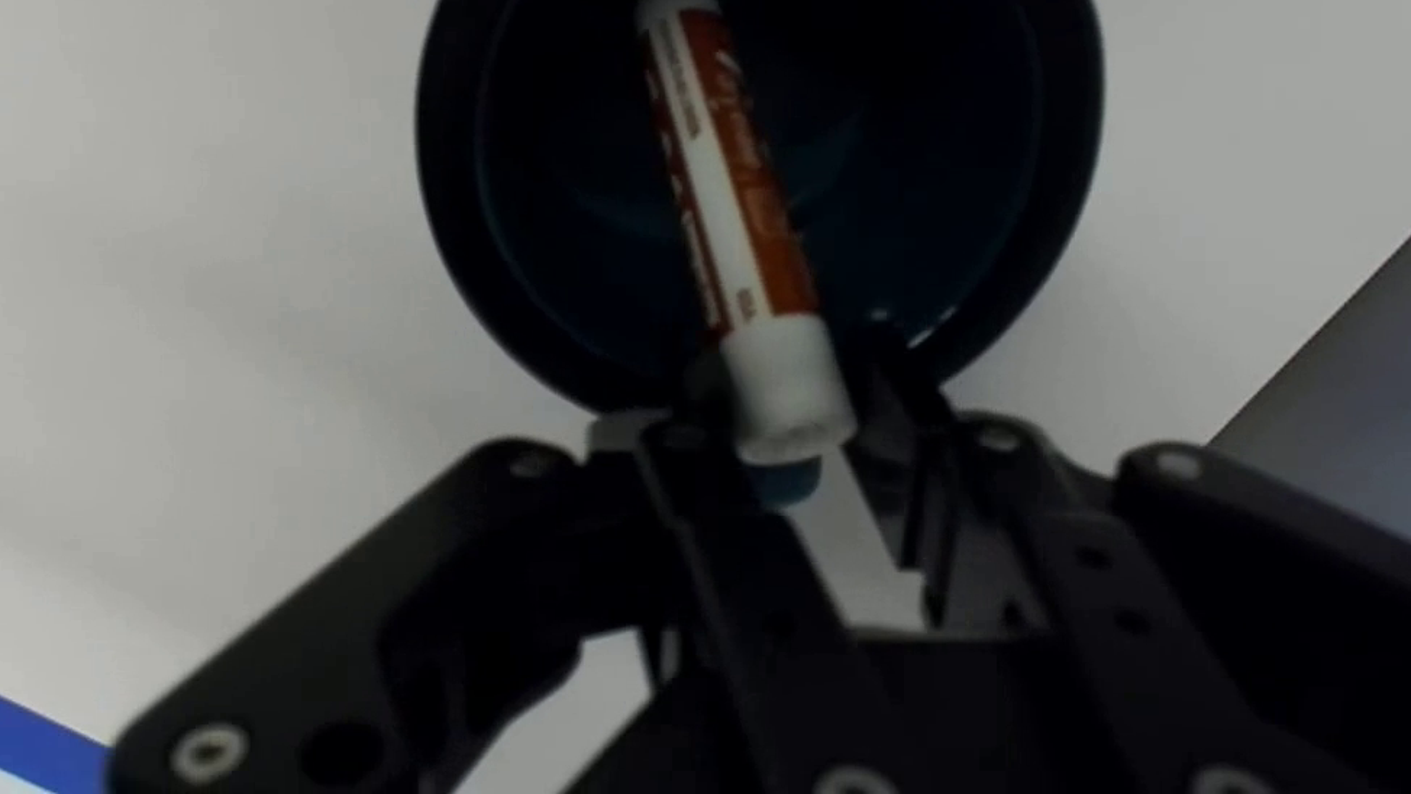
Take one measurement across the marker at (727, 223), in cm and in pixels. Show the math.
Physical size: about 1.6 cm
Opposite edges: (685, 235), (786, 209)
Size in the image = sqrt((786 - 685)^2 + (235 - 209)^2) = 104 px
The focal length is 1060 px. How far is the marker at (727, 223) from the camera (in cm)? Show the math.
Distance = focal length * physical size / size in the image = 1060 * 1.6 / 104 = 16.3 cm
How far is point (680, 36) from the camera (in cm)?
18.5
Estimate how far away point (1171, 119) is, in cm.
24.8
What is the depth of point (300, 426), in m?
0.27
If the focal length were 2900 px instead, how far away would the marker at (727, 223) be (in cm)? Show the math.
Distance = focal length * physical size / size in the image = 2900 * 1.6 / 104 = 44.6 cm
